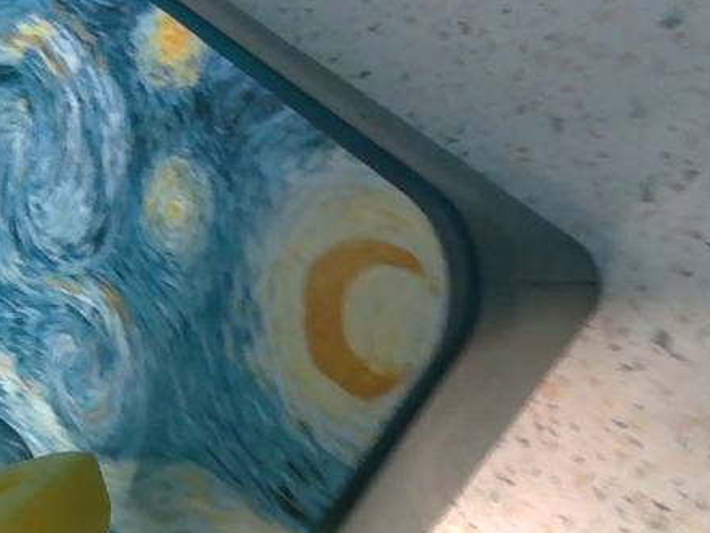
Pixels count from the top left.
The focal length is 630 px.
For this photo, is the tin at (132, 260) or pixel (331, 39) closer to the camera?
The tin at (132, 260)

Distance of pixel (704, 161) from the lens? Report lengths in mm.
123 mm

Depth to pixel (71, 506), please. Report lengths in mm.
91 mm

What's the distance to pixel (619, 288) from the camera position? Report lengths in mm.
132 mm

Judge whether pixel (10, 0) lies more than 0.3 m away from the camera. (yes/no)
No

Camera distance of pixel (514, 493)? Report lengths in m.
0.144 m

